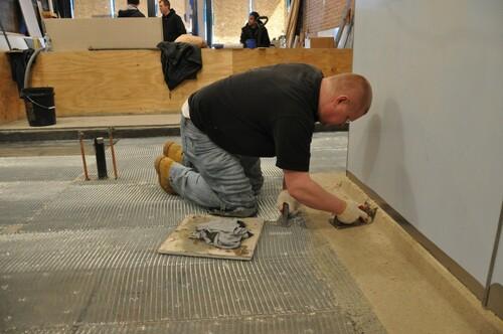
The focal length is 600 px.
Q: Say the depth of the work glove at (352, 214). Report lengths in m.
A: 2.668 meters
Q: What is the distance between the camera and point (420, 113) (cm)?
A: 246.0 centimeters
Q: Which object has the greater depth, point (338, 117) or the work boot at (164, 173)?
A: the work boot at (164, 173)
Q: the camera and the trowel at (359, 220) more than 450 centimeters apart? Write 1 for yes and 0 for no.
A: 0
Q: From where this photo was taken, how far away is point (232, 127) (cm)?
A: 274.7 centimeters
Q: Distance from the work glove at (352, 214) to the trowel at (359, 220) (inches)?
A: 3.3 inches
